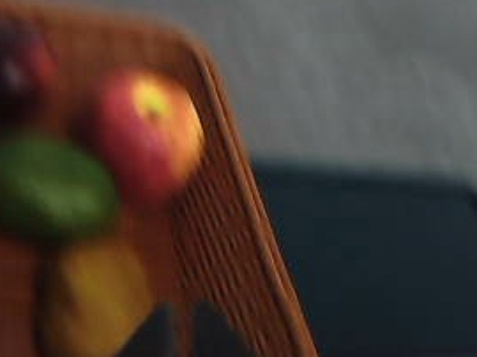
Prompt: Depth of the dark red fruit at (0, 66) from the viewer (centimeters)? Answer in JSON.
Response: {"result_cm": 45.4}

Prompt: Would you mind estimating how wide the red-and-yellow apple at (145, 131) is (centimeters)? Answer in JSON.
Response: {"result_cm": 6.1}

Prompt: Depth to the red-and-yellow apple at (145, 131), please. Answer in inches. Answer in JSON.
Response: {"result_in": 17.3}

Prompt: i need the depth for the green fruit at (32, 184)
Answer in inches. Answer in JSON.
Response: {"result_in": 16.0}

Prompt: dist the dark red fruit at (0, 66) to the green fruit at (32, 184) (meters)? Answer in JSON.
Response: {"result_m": 0.084}

